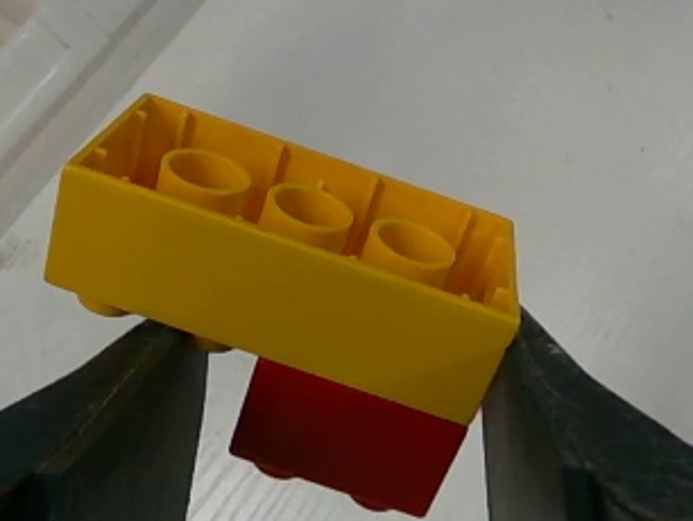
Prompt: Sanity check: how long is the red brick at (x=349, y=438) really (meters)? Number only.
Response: 0.031

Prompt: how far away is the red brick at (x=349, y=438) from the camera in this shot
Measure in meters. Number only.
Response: 0.130

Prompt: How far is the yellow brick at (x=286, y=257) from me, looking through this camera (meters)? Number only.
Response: 0.115

